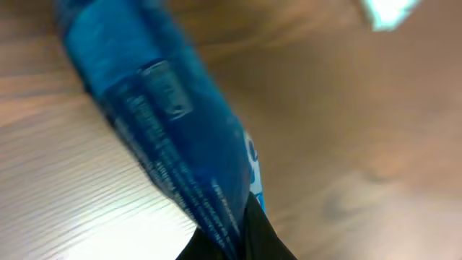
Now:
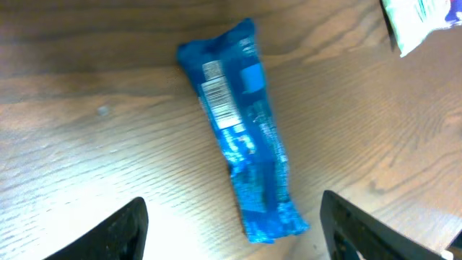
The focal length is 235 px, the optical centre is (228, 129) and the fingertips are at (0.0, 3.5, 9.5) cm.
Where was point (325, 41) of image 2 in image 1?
[286, 24]
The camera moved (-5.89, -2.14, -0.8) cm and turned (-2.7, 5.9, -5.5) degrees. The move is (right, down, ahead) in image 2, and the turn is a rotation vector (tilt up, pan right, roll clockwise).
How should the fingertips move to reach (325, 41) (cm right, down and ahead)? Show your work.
Match in image 1: (286, 24)
Lens distortion: small
Corrected for the turn = (286, 24) rotated by (2.7, -5.9, 5.5) degrees = (272, 18)
Disparity in x = 272 - 325 = -53 px
Pixels from centre = 272 - 228 = 44 px
Depth = (focal length × move right - pixels from centre × move ahead) / disparity = (235 × (-5.89) - 44 × (-0.8)) / (-53) = (-1384.15 - (-35.2)) / (-53) = -1348.95 / (-53) = 25.5 cm
Right of the camera = (x - centre x) × depth / focal length = (325 - 228) × 25.5 / 235 = 10.5 cm
Down from the camera = (y - centre y) × depth / focal length = (41 - 129) × 25.5 / 235 = -9.5 cm
From the fingertips = (right, down, depth) - fingertips = (10.5, -9.5, 25.5) - (0.0, 3.5, 9.5) = (10.5, -13.0, 16.0) cm
Between the fingers? no
